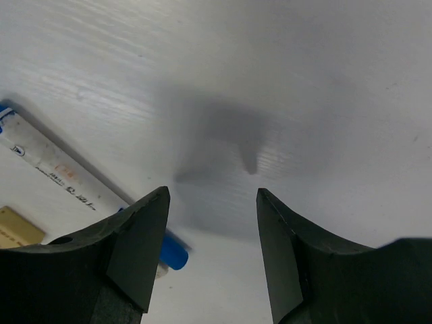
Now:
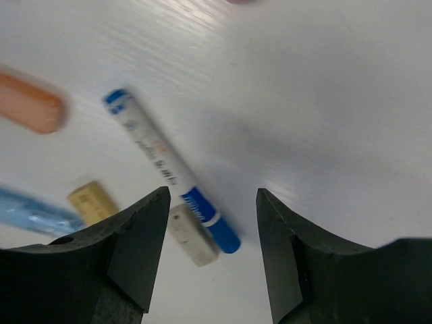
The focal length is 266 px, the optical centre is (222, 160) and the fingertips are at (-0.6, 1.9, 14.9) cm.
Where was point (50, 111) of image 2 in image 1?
out of view
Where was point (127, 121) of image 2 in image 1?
[13, 144]
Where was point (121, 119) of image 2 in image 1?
[7, 143]
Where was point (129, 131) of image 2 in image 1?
[22, 156]
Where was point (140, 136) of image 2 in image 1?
[36, 162]
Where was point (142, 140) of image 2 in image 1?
[39, 166]
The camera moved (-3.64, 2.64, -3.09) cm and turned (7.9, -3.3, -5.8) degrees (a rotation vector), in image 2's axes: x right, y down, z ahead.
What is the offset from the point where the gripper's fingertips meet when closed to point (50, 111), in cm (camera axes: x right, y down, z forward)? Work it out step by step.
Match in image 1: out of view, so can't triangulate
Depth by eye ≈ 16.7 cm
Right of the camera = (x − centre x) × depth / focal length = (50 − 222) × 16.7 / 266 = -10.8 cm
Down from the camera = (y − centre y) × depth / focal length = (111 − 160) × 16.7 / 266 = -3.1 cm
From the fingertips = (right, down, depth) − fingertips = (-10.8, -3.1, 16.7) − (-0.6, 1.9, 14.9) = (-10.2, -5.0, 1.8) cm
Between the fingers? no
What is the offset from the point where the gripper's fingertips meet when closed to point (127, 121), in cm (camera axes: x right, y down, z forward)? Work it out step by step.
Match in image 1: (13, 144)
Lens distortion: small
With the camera's turn undone = (13, 144) rotated by (-7.9, 3.3, 5.8) degrees = (38, 161)
Shift in x = 38 − 127 = -89 px
Pixels from centre = 38 − 222 = -184 px
Depth = (focal length × move right − pixels from centre × move ahead) / shift = (266 × (-3.64) − (-184) × (-3.09)) / (-89) = (-968.24 − 568.56) / (-89) = -1536.8 / (-89) = 17.3 cm
Right of the camera = (x − centre x) × depth / focal length = (127 − 222) × 17.3 / 266 = -6.2 cm
Down from the camera = (y − centre y) × depth / focal length = (121 − 160) × 17.3 / 266 = -2.5 cm
From the fingertips = (right, down, depth) − fingertips = (-6.2, -2.5, 17.3) − (-0.6, 1.9, 14.9) = (-5.6, -4.4, 2.4) cm
Between the fingers? no
